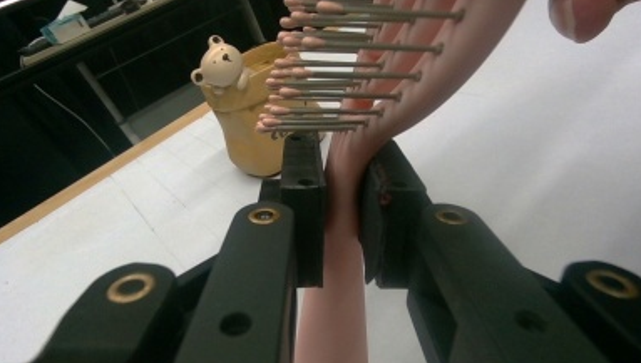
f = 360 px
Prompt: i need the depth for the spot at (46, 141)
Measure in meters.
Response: Approximately 1.404m.

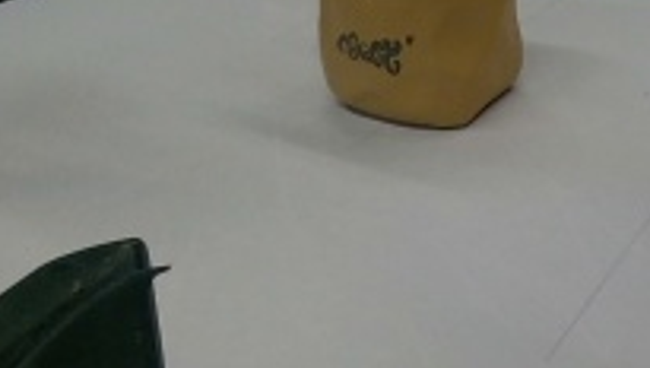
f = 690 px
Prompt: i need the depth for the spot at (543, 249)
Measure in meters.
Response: Approximately 0.203m.

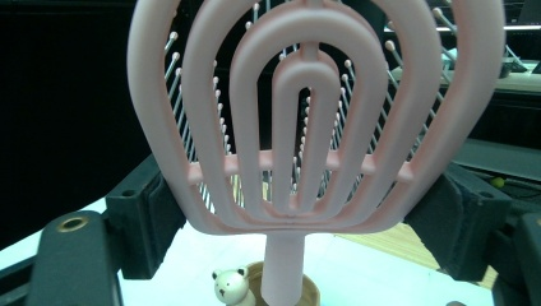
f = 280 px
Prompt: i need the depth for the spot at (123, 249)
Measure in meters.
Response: Approximately 0.071m.

